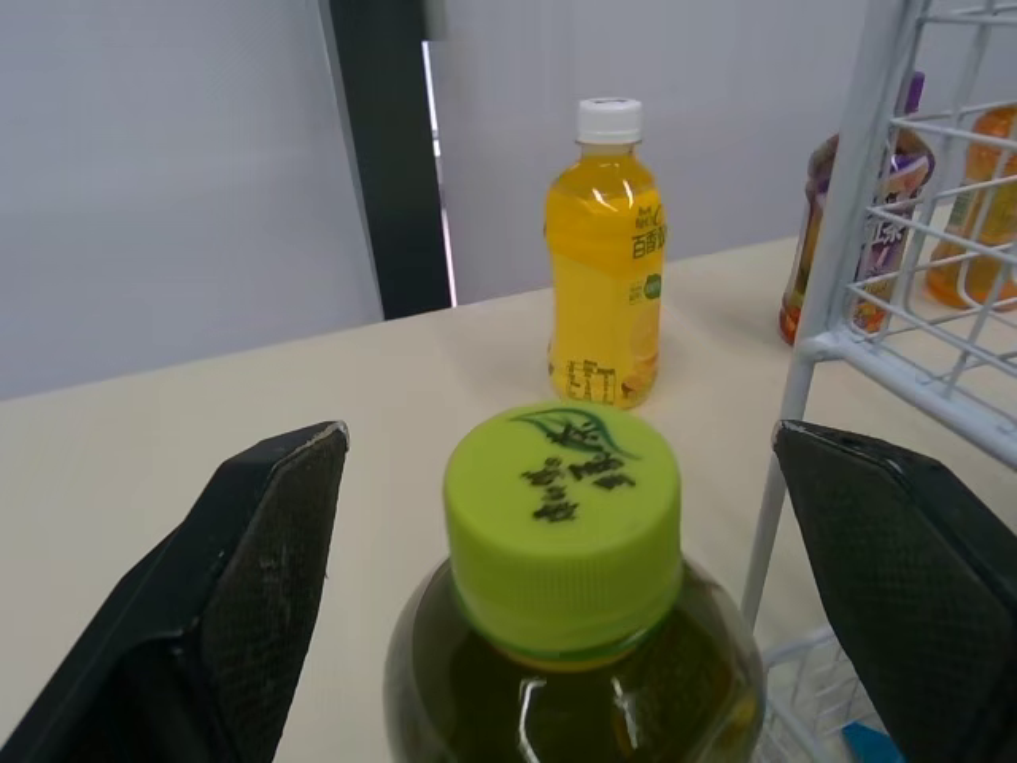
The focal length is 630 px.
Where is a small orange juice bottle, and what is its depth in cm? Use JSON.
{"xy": [604, 269], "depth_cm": 31.6}
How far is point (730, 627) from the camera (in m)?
0.09
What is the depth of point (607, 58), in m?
0.56
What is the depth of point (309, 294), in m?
0.60
